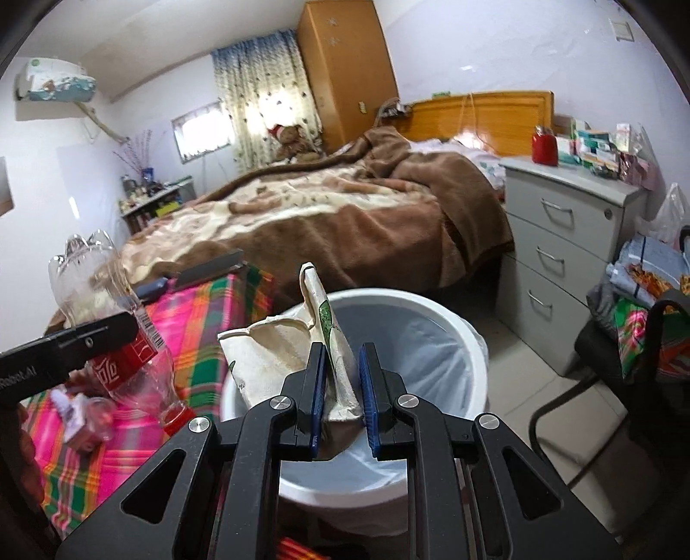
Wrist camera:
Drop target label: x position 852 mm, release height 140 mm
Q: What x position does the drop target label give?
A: 852 mm
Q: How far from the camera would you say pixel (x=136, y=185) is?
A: 206.7 cm.
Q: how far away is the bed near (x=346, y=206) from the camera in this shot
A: 71.6 cm.
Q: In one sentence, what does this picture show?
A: A gripper is holding a crumpled pale item above a lined white bin in a cluttered bedroom.
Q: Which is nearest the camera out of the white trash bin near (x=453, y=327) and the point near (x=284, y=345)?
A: The point near (x=284, y=345).
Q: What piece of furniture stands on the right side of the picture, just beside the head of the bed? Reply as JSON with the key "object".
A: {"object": "grey drawer cabinet"}
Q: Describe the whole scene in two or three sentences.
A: A black gripper holds a crumpled, off-white item over a round white bin with a liner inside. To the left, a clear plastic bottle with a red label is near a brightly colored plaid cloth. Behind them is a bedroom with a brown blanket on a bed, a grey set of drawers, a tall wooden cabinet and a patterned curtain.
